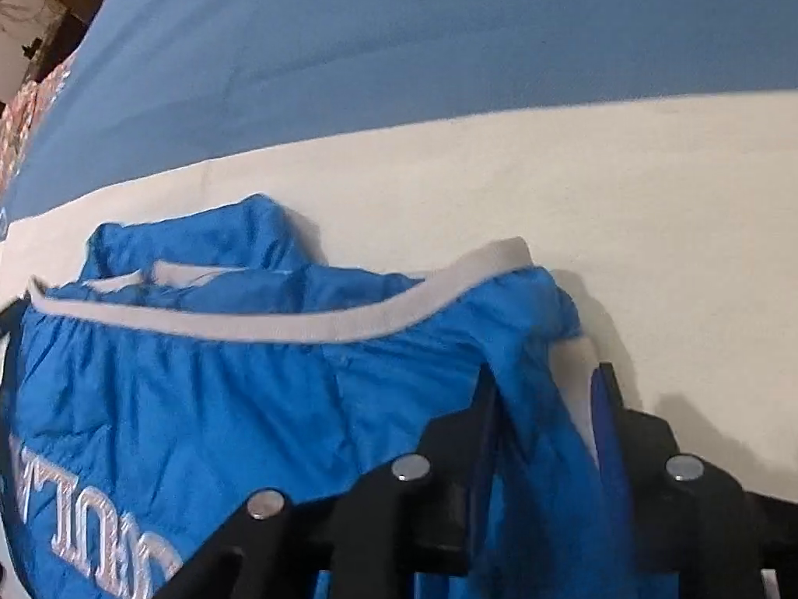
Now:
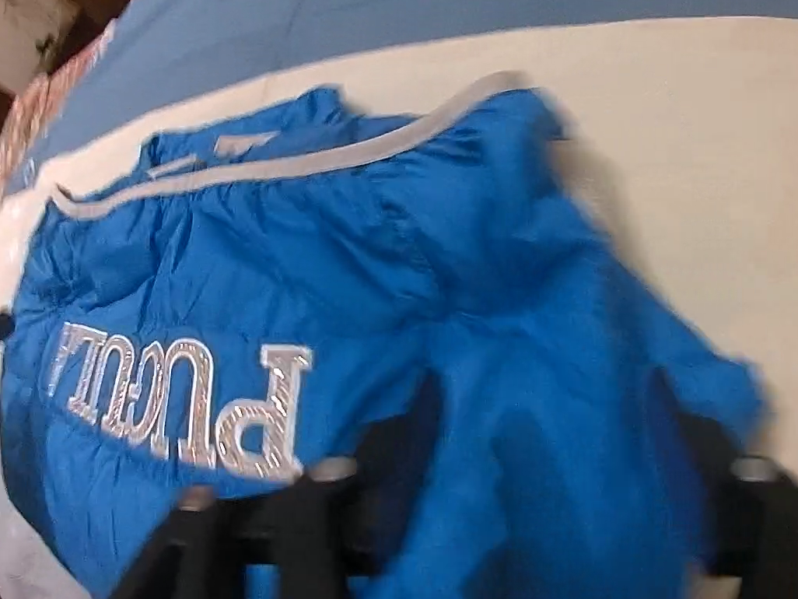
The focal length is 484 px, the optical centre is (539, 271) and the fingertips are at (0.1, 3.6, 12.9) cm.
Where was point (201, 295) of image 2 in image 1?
[161, 481]
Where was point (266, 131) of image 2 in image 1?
[205, 261]
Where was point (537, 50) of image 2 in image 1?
[520, 145]
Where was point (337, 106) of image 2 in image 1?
[278, 233]
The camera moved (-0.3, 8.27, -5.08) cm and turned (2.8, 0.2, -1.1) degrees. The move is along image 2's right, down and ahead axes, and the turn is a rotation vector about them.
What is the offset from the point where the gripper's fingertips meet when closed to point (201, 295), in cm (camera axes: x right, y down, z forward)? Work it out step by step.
Match in image 1: (161, 481)
Lens distortion: too large to triangulate
Estimated depth ≈ 21.7 cm
Right of the camera ≈ -18.6 cm
Down from the camera ≈ 1.3 cm
From the fingertips = (right, down, depth) − fingertips = (-18.6, 1.3, 21.7) − (0.1, 3.6, 12.9) = (-18.7, -2.3, 8.8) cm
Between the fingers? no
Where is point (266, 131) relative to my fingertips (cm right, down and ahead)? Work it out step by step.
Match in image 1: (205, 261)
Lens distortion: too large to triangulate
Estimated depth ≈ 24.3 cm
Right of the camera ≈ -16.1 cm
Down from the camera ≈ -8.3 cm
From the fingertips = (right, down, depth) − fingertips = (-16.1, -8.3, 24.3) − (0.1, 3.6, 12.9) = (-16.2, -11.9, 11.4) cm
Between the fingers? no
